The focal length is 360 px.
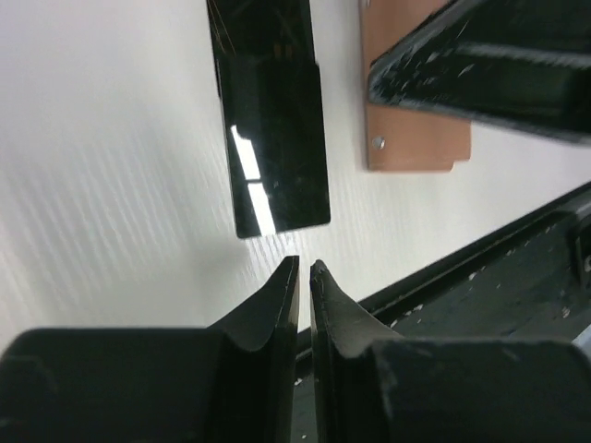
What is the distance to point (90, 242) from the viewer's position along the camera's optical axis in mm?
143

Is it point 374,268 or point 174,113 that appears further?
point 374,268

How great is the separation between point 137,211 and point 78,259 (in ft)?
0.095

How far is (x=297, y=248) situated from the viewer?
0.189 m

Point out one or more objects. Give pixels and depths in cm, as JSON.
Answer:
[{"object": "credit cards", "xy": [274, 129], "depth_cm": 17.7}]

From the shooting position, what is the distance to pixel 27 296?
13.4 centimetres

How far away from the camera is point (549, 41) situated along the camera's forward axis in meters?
0.112

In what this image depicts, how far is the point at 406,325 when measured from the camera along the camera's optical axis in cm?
23.0

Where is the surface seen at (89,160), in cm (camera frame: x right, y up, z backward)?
(-8.3, 2.4, -14.0)

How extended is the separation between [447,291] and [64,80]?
0.243 meters

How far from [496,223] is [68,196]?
27.3 cm

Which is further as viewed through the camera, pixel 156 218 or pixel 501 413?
pixel 156 218

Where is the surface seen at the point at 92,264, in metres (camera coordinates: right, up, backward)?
(-0.083, -0.017, -0.144)

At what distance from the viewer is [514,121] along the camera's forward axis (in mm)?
124

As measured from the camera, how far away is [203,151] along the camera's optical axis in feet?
0.530

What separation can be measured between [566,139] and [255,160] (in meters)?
0.123

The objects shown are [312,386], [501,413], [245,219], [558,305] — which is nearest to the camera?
[501,413]

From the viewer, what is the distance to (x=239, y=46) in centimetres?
16.6
